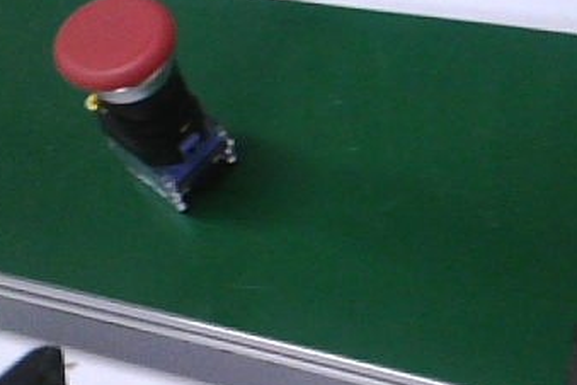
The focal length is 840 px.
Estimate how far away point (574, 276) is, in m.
0.269
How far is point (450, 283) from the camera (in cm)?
27.4
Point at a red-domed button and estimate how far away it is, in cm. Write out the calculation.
Position in the image: (116, 41)
Edges: (55, 42), (174, 42)
Span in the image = 174 - 55 = 119 px
Actual span ≈ 3.4 cm
Depth = focal length × actual span / span in the image = 840 × 3.4 / 119 = 24.0 cm
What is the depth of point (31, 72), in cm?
35.1
